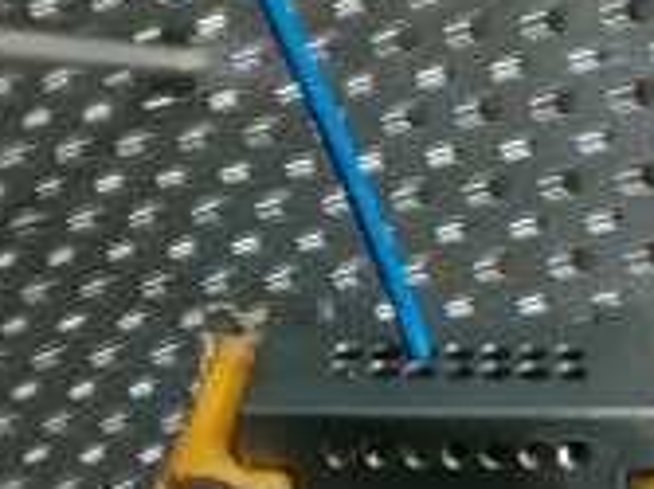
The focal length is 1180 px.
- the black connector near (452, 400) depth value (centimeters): 11.1
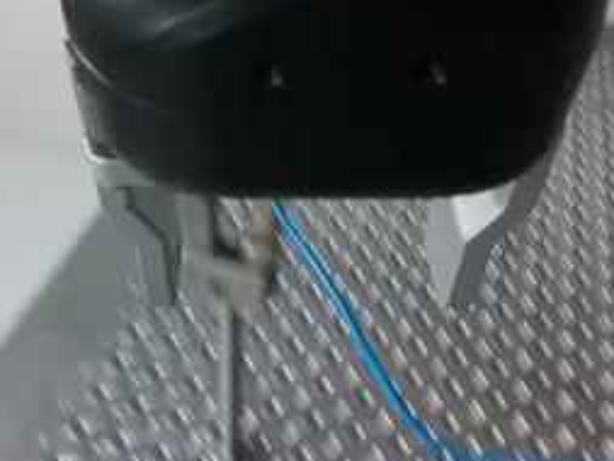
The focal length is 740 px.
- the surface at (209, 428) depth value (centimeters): 33.8
